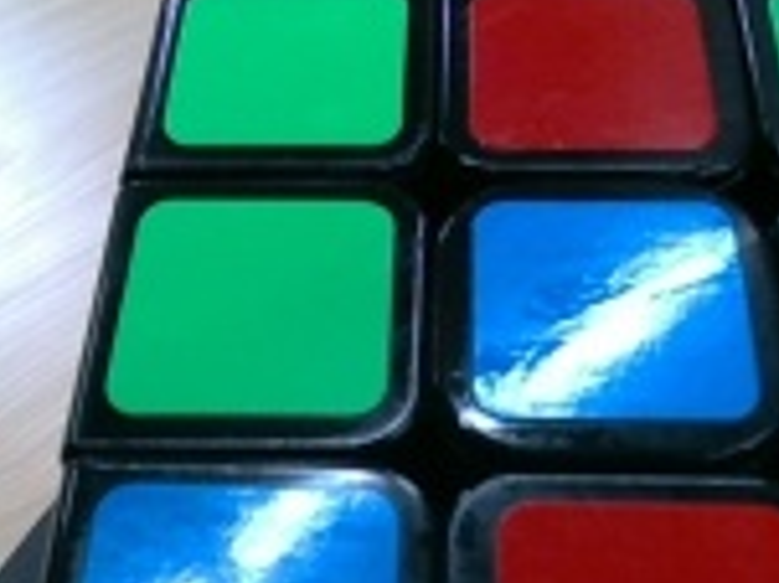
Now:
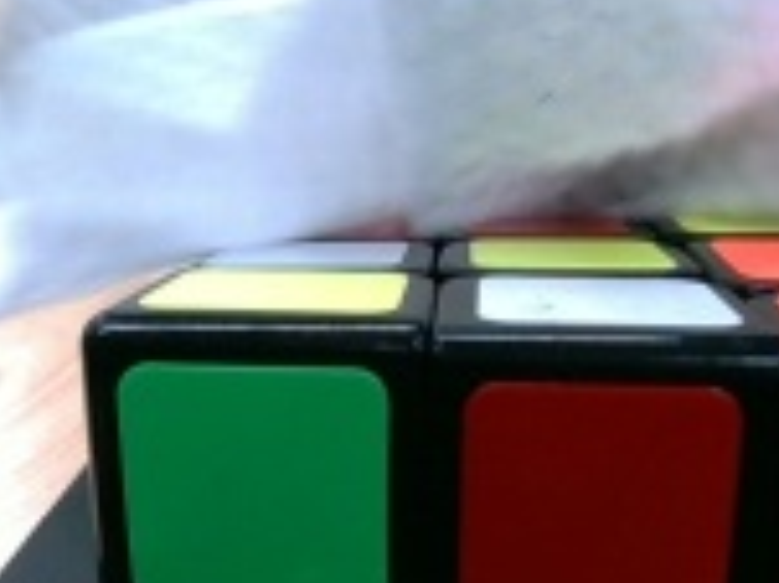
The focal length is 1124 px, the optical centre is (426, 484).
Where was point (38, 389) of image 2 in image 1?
hidden
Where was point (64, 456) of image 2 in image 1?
hidden
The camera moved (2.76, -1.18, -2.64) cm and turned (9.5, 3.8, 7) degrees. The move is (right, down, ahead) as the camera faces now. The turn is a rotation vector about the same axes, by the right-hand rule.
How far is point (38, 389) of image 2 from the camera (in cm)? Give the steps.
Match in image 1: hidden, so can't triangulate
Estimated depth ≈ 27.7 cm
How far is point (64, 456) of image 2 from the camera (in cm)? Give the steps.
Match in image 1: hidden, so can't triangulate
Estimated depth ≈ 25.8 cm
